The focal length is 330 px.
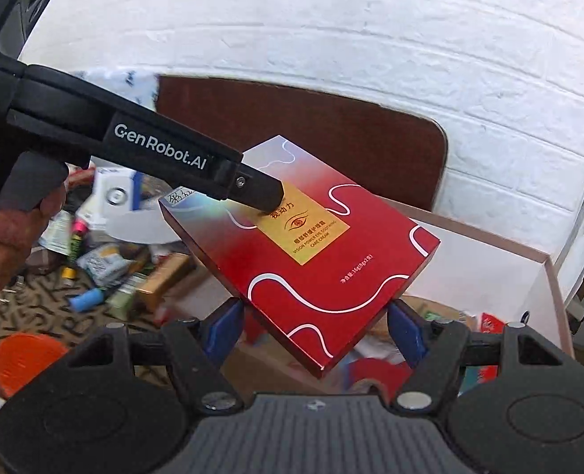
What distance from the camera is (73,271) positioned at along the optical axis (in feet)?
1.262

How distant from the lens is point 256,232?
0.158 metres

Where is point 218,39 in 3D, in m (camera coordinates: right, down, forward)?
(-0.127, -0.319, 0.462)

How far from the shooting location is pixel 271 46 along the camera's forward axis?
428 millimetres

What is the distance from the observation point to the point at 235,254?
0.150 metres

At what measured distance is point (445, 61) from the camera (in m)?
0.333

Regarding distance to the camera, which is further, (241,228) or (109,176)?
(109,176)

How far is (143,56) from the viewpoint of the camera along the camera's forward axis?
0.547 m

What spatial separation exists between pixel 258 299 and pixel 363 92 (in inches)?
14.08

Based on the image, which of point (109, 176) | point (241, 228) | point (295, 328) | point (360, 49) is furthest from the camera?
point (109, 176)

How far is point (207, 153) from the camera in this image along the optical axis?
113mm

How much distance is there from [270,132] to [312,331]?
14.50 inches

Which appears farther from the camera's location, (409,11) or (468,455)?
(409,11)

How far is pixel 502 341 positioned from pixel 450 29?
392mm

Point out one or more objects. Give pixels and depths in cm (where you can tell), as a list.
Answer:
- flat red box (330, 256): 14.8 cm
- orange round disc (28, 358)
- counter (28, 304)
- blue cylinder (87, 301): 34.7 cm
- open cardboard carton (553, 291): 25.7 cm

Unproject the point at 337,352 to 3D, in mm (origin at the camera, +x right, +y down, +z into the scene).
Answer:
(17, 44, 119)

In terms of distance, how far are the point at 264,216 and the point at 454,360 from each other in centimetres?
11.6

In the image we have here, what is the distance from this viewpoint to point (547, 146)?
0.309 meters
